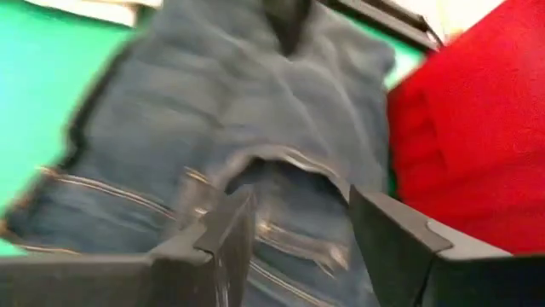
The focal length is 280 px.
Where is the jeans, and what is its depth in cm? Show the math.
Position in the image: (218, 113)
Endpoints: (84, 141), (386, 162)
Size in the image = √((386 − 84)² + (162 − 141)²) = 303 px
True size ≈ 23.1 cm
Distance from the camera = focal length × true size / size in the image = 280 × 23.1 / 303 = 21.3 cm
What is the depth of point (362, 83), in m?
0.265
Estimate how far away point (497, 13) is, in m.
0.210
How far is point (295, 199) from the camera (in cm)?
20.8
